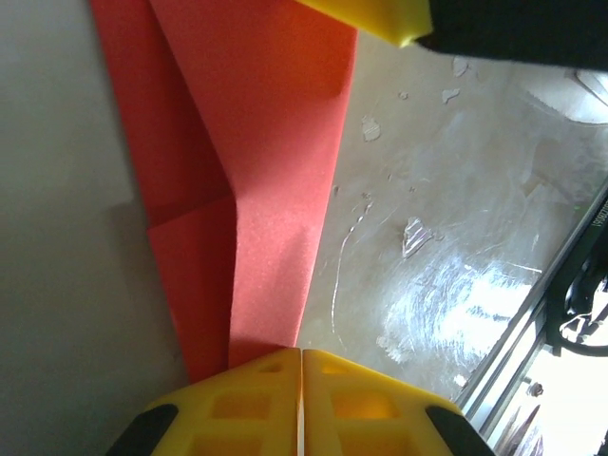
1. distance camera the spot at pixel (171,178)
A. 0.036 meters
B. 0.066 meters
B
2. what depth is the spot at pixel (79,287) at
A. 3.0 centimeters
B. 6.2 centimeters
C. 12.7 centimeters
B
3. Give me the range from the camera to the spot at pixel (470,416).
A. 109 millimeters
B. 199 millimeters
B
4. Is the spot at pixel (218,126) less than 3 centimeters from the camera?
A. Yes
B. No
B
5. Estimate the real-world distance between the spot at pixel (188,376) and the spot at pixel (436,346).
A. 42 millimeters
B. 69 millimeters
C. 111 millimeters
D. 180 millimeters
C
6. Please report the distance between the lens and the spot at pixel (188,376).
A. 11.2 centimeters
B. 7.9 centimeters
B
